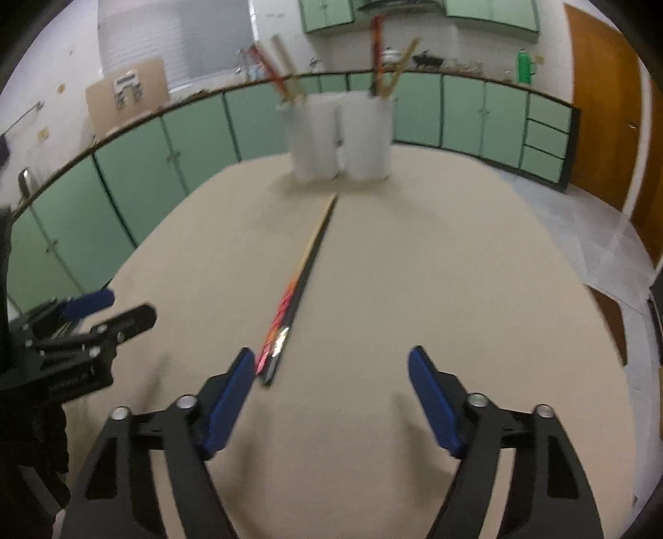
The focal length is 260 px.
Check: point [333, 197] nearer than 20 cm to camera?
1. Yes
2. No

2. No

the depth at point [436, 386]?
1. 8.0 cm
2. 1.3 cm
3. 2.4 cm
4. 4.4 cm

1. 8.0 cm

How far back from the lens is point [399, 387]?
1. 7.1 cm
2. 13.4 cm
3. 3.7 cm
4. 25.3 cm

2. 13.4 cm

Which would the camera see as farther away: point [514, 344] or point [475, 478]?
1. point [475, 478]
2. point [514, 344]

2. point [514, 344]

